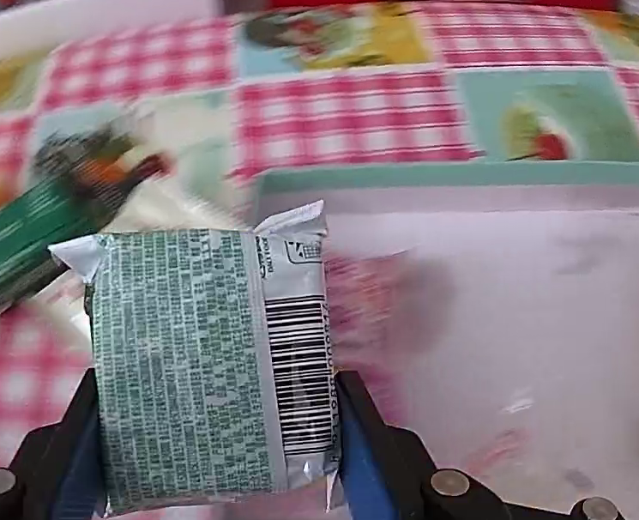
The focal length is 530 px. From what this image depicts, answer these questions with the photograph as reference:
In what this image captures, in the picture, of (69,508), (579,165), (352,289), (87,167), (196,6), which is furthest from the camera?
(196,6)

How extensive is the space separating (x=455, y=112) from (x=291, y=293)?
205 mm

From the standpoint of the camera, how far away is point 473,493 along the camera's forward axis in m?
0.080

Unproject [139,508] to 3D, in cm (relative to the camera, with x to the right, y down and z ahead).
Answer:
(-3.6, 5.4, 9.9)

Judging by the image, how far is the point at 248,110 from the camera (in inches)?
11.20

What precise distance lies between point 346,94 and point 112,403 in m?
0.231

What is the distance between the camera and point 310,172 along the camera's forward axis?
231mm

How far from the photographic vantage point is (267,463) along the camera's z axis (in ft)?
0.344

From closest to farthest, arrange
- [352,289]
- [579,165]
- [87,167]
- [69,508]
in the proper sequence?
[69,508] < [352,289] < [579,165] < [87,167]

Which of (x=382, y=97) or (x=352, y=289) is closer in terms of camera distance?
(x=352, y=289)

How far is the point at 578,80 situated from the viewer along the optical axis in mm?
294

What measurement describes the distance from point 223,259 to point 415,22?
26.8 cm

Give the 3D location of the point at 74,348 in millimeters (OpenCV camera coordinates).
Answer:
(-109, 41, 217)

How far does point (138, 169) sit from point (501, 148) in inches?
7.77

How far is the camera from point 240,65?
0.985 feet

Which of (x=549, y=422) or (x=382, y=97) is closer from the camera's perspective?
(x=549, y=422)

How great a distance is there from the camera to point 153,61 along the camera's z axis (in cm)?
30.3

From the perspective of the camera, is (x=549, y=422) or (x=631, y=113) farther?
(x=631, y=113)

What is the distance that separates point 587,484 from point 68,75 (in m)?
0.362

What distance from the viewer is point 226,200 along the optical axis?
26.0 cm

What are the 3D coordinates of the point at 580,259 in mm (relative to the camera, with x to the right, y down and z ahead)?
(126, 1, 231)

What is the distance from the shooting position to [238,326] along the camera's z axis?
0.113 metres

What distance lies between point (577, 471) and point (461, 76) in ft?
0.726
